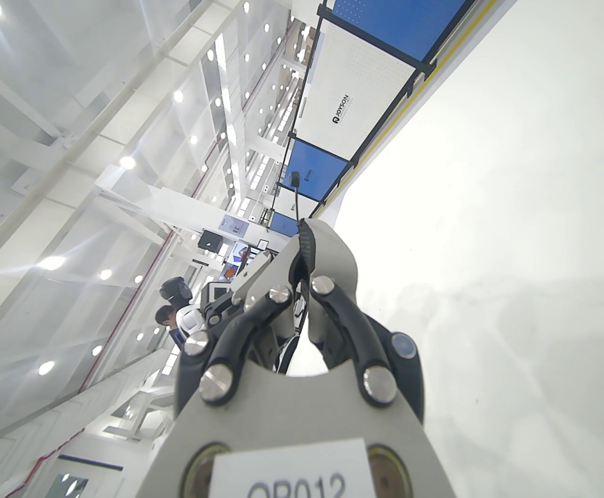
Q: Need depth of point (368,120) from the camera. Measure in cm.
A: roughly 251.7 centimetres
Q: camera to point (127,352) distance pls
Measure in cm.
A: roughly 636.8 centimetres
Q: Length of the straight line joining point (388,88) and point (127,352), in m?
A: roughly 9.055 metres
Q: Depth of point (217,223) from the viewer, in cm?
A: roughly 516.9 centimetres
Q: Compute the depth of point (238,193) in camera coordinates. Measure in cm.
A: roughly 681.5 centimetres
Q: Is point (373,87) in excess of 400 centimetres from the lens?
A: no
